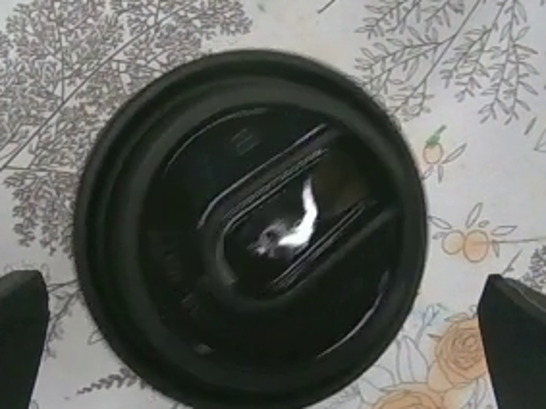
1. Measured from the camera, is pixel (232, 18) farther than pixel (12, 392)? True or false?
true
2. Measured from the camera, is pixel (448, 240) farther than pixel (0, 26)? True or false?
true
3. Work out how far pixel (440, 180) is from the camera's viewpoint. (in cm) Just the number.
29.4
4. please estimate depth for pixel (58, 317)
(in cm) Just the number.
27.0
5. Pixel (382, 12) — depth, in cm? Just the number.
28.1
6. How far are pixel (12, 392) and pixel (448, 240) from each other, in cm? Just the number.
20.3
